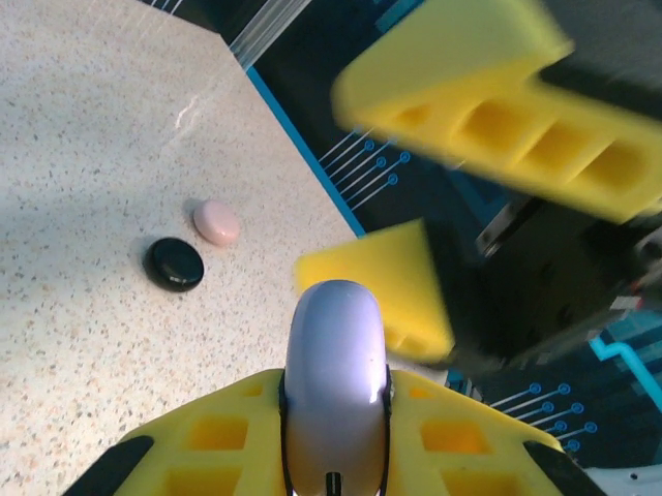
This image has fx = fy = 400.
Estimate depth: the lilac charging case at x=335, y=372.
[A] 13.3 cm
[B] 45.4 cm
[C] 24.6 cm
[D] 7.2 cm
D
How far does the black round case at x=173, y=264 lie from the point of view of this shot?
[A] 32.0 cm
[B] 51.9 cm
A
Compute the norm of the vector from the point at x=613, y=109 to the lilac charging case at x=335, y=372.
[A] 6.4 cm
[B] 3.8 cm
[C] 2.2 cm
A
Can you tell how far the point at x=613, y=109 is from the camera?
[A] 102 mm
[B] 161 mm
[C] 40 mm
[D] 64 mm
D
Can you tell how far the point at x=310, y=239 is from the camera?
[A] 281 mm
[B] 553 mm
B
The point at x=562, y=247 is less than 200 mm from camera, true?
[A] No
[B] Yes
B
